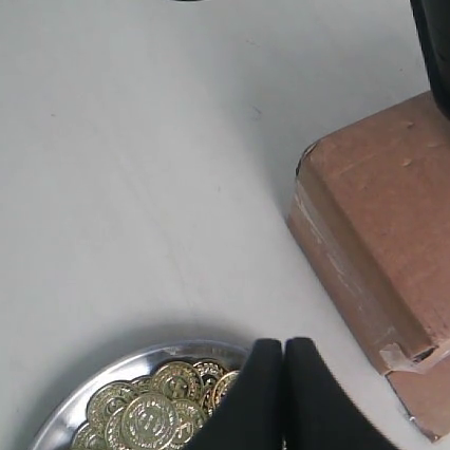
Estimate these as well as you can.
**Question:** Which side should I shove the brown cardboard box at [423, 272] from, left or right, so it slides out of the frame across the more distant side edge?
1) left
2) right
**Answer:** 2)

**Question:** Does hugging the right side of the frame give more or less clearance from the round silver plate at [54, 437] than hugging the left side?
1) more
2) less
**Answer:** 1)

